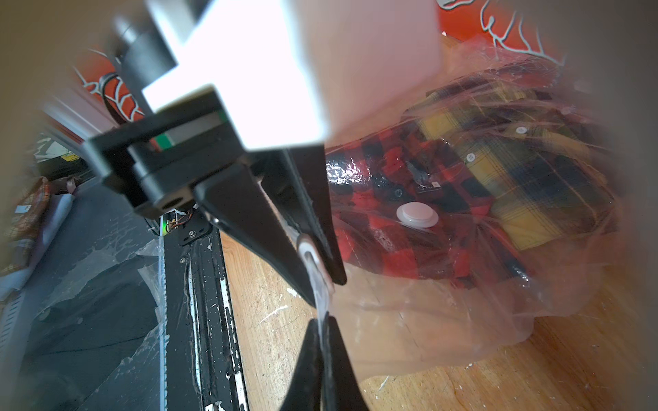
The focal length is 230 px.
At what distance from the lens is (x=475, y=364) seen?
28.2 centimetres

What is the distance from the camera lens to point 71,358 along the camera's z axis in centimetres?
41.1

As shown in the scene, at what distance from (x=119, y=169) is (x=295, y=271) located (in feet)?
0.282

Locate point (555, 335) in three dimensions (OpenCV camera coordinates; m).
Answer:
(0.281, 0.151, 0.278)

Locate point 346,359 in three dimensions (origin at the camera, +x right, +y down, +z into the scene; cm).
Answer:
(0.8, 4.6, 7.2)

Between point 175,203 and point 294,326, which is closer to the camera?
point 175,203

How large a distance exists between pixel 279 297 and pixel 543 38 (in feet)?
2.258

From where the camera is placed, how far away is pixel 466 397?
0.883ft

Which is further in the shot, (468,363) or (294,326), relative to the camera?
(294,326)

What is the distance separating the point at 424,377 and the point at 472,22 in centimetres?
73.0

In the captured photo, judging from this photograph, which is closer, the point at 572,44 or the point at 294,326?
the point at 294,326

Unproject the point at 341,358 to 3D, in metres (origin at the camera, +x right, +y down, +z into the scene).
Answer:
(0.006, 0.045, 0.072)

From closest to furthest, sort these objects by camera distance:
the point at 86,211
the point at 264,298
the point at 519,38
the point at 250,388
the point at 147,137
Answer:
the point at 147,137
the point at 250,388
the point at 264,298
the point at 519,38
the point at 86,211

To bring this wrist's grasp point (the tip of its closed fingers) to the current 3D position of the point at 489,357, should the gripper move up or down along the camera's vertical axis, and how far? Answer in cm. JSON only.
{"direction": "down", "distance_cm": 12.8}

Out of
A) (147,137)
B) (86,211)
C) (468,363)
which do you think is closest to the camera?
(147,137)

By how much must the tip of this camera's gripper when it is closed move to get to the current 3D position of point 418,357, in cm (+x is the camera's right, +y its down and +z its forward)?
(12.0, 13.2, 19.4)

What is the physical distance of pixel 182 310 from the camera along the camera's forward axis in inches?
16.09

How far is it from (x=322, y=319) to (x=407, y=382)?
280 mm

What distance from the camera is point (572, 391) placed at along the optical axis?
0.826 feet

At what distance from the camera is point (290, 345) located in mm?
342

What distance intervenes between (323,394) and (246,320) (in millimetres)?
355

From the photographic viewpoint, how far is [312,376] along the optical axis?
0.066m

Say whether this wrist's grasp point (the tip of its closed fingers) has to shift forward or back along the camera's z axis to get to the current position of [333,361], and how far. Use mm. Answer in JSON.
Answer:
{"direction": "back", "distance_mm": 25}

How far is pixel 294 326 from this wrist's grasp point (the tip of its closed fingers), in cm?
29.1

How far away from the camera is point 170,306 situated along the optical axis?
420 millimetres

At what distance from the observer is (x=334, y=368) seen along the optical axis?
6.8 centimetres

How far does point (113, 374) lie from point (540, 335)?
0.630 meters
